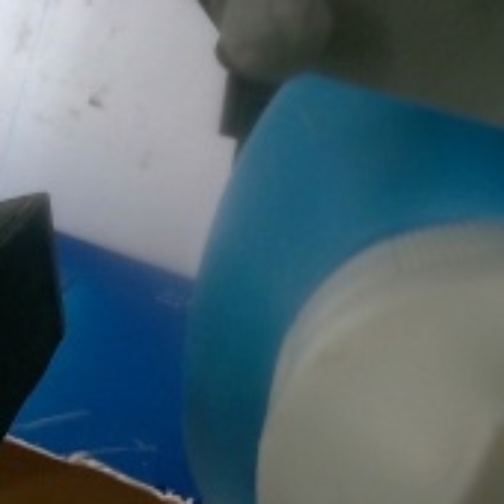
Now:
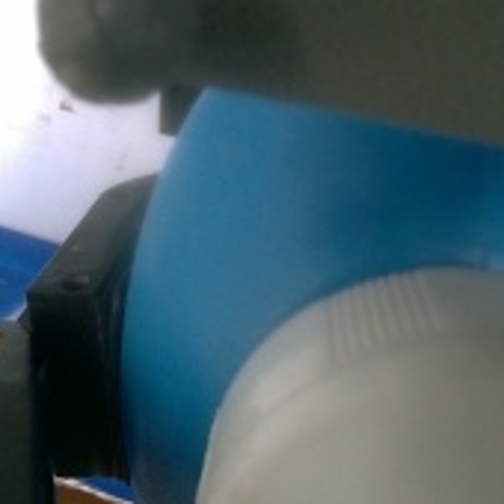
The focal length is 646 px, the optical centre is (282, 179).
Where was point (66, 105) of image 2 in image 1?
[96, 101]
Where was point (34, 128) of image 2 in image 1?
[62, 122]
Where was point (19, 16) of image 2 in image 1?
[56, 10]
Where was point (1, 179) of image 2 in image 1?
[25, 170]
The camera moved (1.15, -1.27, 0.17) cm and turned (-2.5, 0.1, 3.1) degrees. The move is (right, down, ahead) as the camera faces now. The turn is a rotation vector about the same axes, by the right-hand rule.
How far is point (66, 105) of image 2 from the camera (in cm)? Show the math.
In image 1: (96, 101)
Lens distortion: small
Corrected for the turn = (96, 101) rotated by (2.5, -0.1, -3.1) degrees = (89, 83)
Shift in x = 89 - 66 = 23 px
Pixels from centre = 89 - 282 = -193 px
Depth = (focal length * move right - pixels from centre * move ahead) / shift = (646 * 1.15 - (-193) * 0.17) / 23 = (742.9 - (-32.81)) / 23 = 775.71 / 23 = 33.7 cm
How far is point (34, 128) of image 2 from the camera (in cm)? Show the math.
In image 1: (62, 122)
Lens distortion: small
Corrected for the turn = (62, 122) rotated by (2.5, -0.1, -3.1) degrees = (56, 106)
Shift in x = 56 - 34 = 22 px
Pixels from centre = 56 - 282 = -226 px
Depth = (focal length * move right - pixels from centre * move ahead) / shift = (646 * 1.15 - (-226) * 0.17) / 22 = (742.9 - (-38.42)) / 22 = 781.32 / 22 = 35.5 cm
